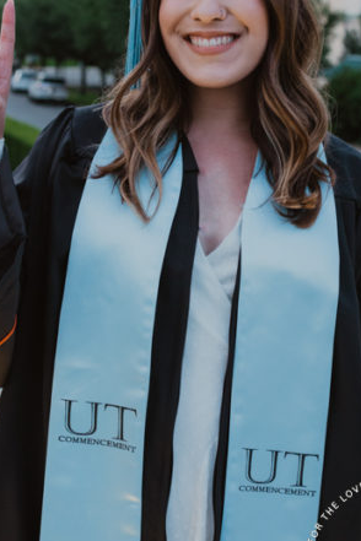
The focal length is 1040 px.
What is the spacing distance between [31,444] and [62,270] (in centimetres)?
31

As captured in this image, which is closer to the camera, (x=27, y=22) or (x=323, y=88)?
(x=323, y=88)

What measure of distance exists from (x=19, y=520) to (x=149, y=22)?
910mm

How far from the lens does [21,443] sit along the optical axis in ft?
5.90

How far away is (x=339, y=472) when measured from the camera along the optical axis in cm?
180

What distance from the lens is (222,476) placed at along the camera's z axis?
1747 mm

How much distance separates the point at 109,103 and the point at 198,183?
0.73ft

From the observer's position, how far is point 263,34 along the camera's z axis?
1829 millimetres

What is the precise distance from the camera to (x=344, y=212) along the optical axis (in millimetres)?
1861

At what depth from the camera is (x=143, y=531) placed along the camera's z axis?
1744mm

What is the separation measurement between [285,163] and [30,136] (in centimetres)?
1733

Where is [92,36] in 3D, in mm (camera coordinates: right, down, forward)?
(-2757, -7344, 31939)

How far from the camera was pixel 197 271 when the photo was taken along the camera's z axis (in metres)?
1.76

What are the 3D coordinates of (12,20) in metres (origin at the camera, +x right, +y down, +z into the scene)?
(-0.28, -0.42, 1.71)

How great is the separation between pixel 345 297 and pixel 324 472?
0.98 feet

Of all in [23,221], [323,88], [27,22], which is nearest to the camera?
[23,221]

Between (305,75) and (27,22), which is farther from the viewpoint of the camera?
(27,22)

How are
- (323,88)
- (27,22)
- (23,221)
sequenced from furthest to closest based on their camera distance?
(27,22) > (323,88) > (23,221)

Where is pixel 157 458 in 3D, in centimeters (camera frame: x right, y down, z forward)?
(-4, 30, 173)

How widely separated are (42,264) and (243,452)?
462mm

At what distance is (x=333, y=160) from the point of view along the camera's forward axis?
1.91 meters

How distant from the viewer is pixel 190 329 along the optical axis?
1763mm
